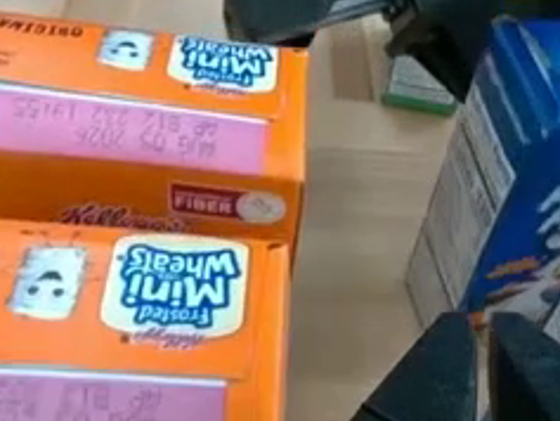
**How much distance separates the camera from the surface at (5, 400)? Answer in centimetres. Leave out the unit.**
12.0

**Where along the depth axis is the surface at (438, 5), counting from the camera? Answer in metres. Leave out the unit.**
0.243

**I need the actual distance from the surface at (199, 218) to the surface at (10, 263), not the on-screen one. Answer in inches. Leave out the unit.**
1.4

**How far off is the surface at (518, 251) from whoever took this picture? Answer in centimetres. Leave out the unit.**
20.6

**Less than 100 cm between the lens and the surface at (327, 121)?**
yes

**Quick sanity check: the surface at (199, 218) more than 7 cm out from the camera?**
yes

